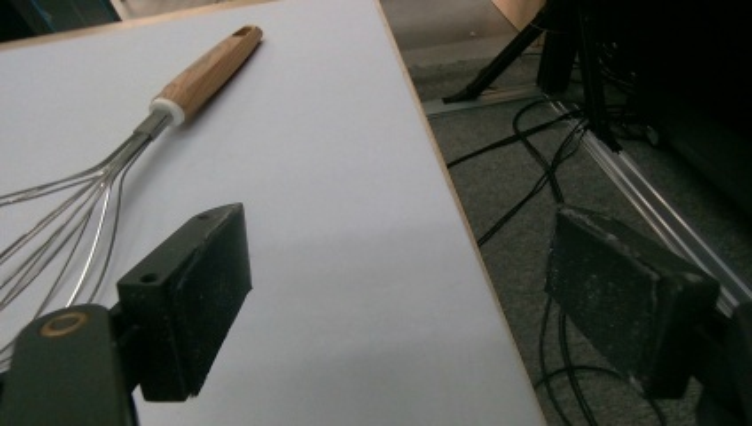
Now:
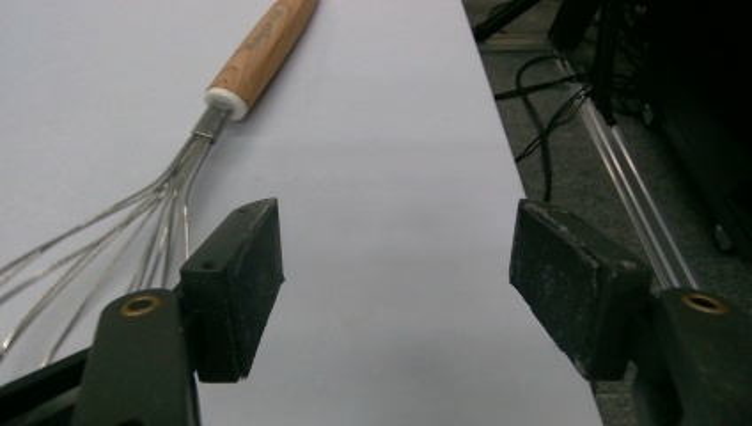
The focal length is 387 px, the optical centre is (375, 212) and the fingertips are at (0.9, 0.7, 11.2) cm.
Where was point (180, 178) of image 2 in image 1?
[113, 170]
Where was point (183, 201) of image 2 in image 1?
[115, 191]
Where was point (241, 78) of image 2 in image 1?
[178, 91]
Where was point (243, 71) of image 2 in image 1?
[181, 87]
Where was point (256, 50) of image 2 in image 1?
[194, 72]
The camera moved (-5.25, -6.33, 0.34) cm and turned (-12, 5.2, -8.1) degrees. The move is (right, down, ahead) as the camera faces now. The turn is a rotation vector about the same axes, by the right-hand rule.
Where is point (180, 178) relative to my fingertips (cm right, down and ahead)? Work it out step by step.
In image 1: (113, 170)
Lens distortion: small
With the camera's turn undone = (113, 170) rotated by (12, -5.2, 8.1) degrees = (56, 34)
Disparity in y = 34 - 178 = -144 px
Pixels from centre = 34 - 212 = -178 px
Depth = (focal length · move down - pixels from centre · move ahead) / disparity = (387 · (-6.33) - (-178) · 0.34) / (-144) = (-2449.71 - (-60.52)) / (-144) = -2389.19 / (-144) = 16.6 cm
Right of the camera = (x - centre x) · depth / focal length = (180 - 375) · 16.6 / 387 = -8.4 cm
Down from the camera = (y - centre y) · depth / focal length = (178 - 212) · 16.6 / 387 = -1.5 cm
Offset = (right, down, depth) - fingertips = (-8.4, -1.5, 16.6) - (0.9, 0.7, 11.2) = (-9.3, -2.2, 5.4) cm
If I closed now, would that point be between the fingertips? no
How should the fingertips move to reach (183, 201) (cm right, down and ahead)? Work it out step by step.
In image 1: (115, 191)
Lens distortion: small
With the camera's turn undone = (115, 191) rotated by (12, -5.2, 8.1) degrees = (59, 59)
Disparity in y = 59 - 201 = -142 px
Pixels from centre = 59 - 212 = -153 px
Depth = (focal length · move down - pixels from centre · move ahead) / disparity = (387 · (-6.33) - (-153) · 0.34) / (-142) = (-2449.71 - (-52.02)) / (-142) = -2397.69 / (-142) = 16.9 cm
Right of the camera = (x - centre x) · depth / focal length = (183 - 375) · 16.9 / 387 = -8.4 cm
Down from the camera = (y - centre y) · depth / focal length = (201 - 212) · 16.9 / 387 = -0.5 cm
Offset = (right, down, depth) - fingertips = (-8.4, -0.5, 16.9) - (0.9, 0.7, 11.2) = (-9.3, -1.2, 5.7) cm
If I closed now, would that point be between the fingertips? no
